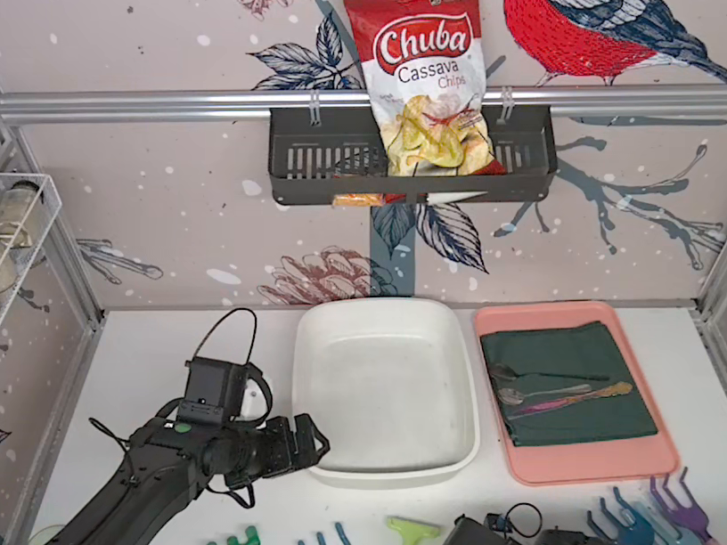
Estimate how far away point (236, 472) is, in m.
0.74
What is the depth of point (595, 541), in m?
0.61
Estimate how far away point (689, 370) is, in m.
1.14
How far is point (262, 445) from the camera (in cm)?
76.5
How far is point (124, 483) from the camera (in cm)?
55.6
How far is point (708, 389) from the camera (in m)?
1.12
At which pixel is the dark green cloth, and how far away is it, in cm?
(591, 350), 115.3 cm
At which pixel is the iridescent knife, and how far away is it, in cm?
(621, 386), 110.0 cm
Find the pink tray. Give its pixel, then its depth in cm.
(614, 459), 101.4 cm
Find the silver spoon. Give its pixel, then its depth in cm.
(510, 396), 106.9 cm
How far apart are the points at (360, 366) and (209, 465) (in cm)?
53.1
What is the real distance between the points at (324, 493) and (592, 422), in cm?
45.9
